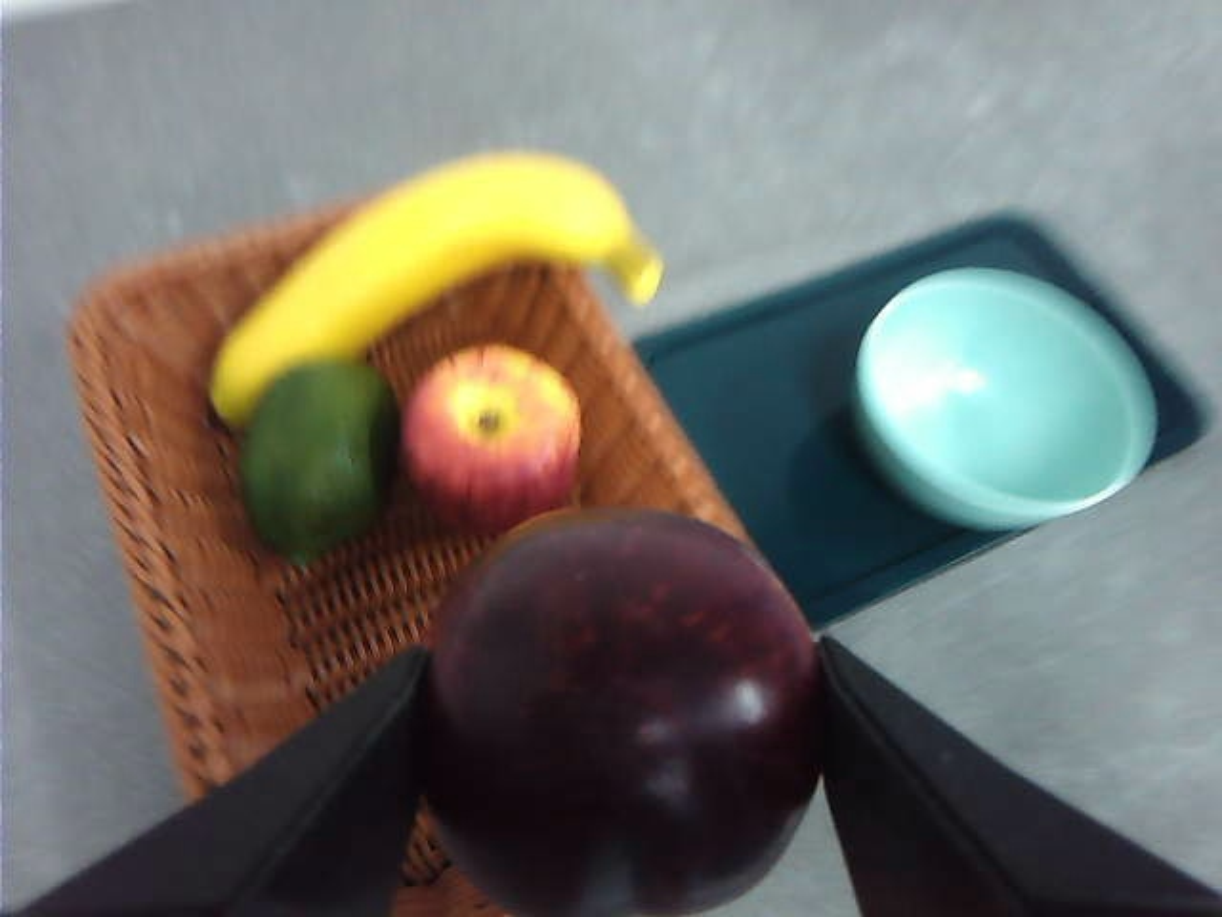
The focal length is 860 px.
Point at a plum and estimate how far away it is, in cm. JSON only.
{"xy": [621, 755], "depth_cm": 9.6}
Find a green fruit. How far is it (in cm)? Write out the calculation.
Pixel: (319, 447)
Edge pixels: (319, 362), (319, 553)
Span in pixels = 553 - 362 = 191 px
Physical span ~ 7.3 cm
Distance from the camera = focal length * physical span / span in pixels = 860 * 7.3 / 191 = 32.9 cm
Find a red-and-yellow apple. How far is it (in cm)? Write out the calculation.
Pixel: (489, 419)
Edge pixels: (401, 438), (579, 438)
Span in pixels = 579 - 401 = 178 px
Physical span ~ 6.5 cm
Distance from the camera = focal length * physical span / span in pixels = 860 * 6.5 / 178 = 31.4 cm
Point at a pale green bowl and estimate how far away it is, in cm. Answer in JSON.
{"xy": [1007, 411], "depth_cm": 42.4}
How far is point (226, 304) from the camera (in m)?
0.370
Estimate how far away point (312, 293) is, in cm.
34.9
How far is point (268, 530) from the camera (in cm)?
31.8
